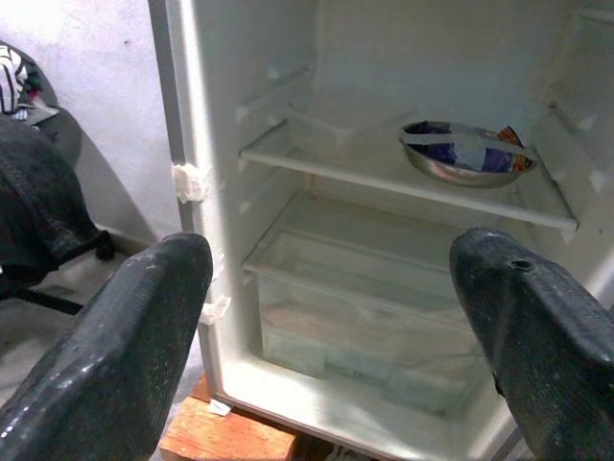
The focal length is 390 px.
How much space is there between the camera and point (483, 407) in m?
0.52

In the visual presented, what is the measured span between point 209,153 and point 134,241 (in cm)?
84.6

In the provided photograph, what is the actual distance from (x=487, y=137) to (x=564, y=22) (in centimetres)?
18.8

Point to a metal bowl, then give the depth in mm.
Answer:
(465, 154), 443 mm

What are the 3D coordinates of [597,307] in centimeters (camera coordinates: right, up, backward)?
(4.8, -1.3, -6.3)

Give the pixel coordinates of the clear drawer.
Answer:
(374,327)

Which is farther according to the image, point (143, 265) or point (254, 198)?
point (254, 198)

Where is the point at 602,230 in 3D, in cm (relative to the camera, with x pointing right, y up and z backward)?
(26.2, -0.2, -34.1)

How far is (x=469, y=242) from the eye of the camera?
0.311 ft

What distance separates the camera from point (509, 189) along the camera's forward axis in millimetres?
434

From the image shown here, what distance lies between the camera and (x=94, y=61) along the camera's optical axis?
85.5 centimetres

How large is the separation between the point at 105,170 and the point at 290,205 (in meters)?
0.61

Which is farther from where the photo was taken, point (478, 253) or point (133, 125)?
point (133, 125)

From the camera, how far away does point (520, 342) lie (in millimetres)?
73

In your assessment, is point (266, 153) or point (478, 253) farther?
point (266, 153)

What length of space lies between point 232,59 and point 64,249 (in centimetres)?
52.7

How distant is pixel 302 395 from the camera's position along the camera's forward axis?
63.6 centimetres

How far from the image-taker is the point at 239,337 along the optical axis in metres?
0.63

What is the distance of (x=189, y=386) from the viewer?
2.932 ft
